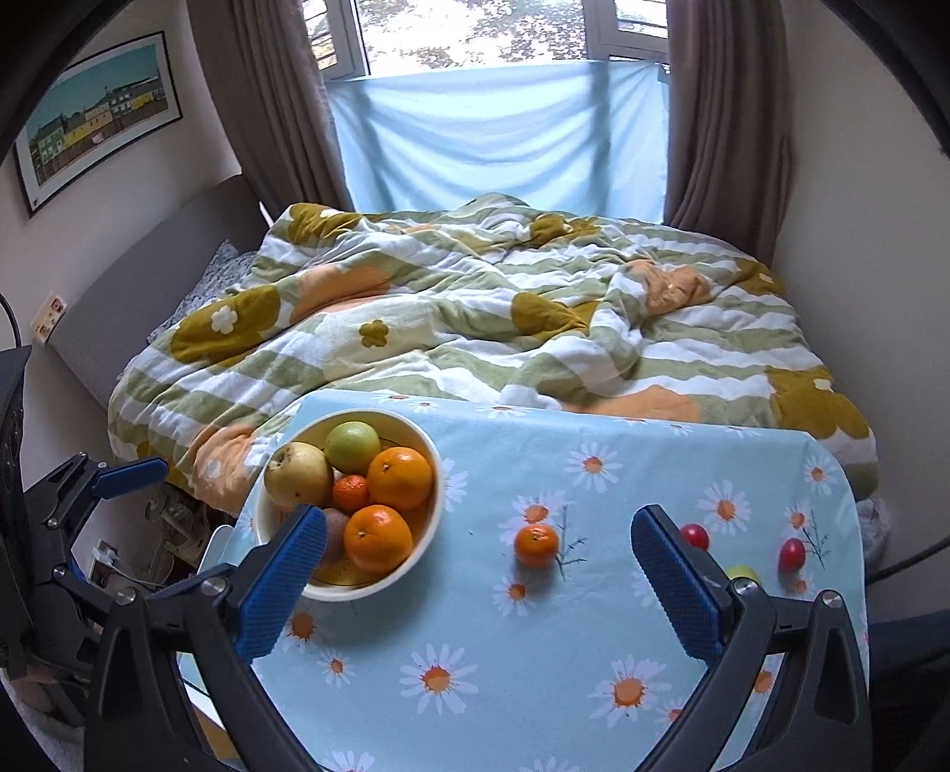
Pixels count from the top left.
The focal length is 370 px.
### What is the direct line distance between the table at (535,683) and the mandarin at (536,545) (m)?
Close to 0.117m.

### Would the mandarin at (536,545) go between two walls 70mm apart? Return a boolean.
True

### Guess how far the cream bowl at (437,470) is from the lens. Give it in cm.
The cream bowl at (437,470) sits about 31.7cm away.

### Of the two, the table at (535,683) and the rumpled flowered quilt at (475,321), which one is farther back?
That would be the rumpled flowered quilt.

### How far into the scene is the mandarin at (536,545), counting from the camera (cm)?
Looks like 27.0cm.

